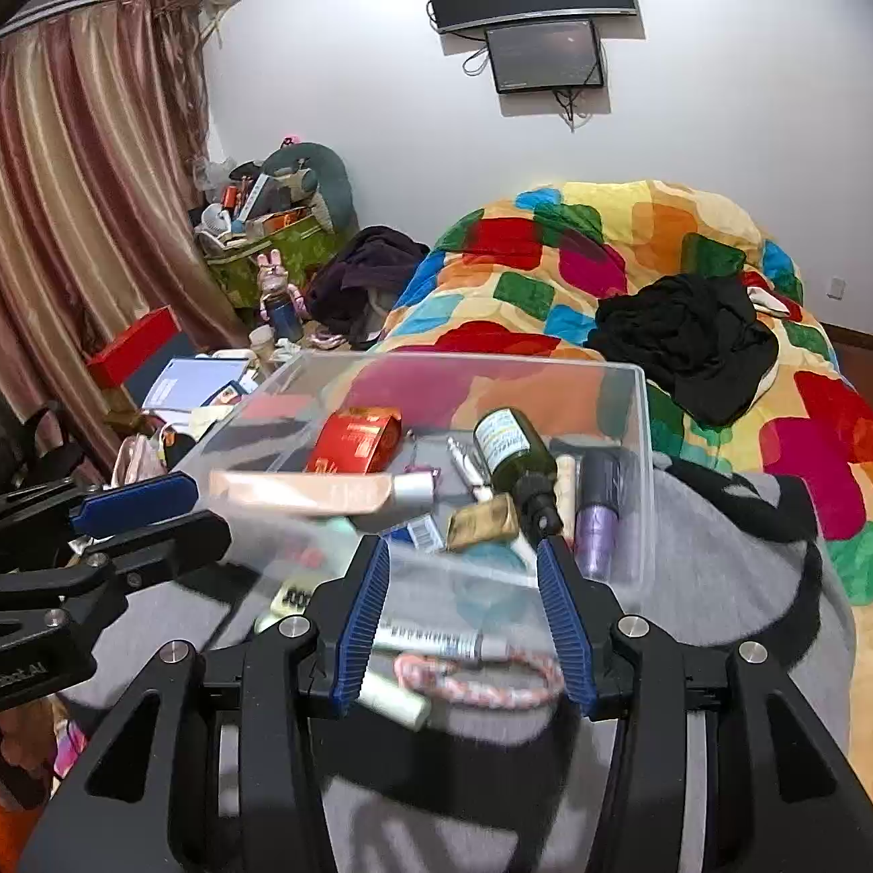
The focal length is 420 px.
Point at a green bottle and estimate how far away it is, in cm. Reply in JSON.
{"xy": [518, 458], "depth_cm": 23.3}
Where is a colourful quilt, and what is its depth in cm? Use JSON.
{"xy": [518, 280], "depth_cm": 68.6}
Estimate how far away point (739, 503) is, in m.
0.209
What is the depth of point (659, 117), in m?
1.016
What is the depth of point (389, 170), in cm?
149.5
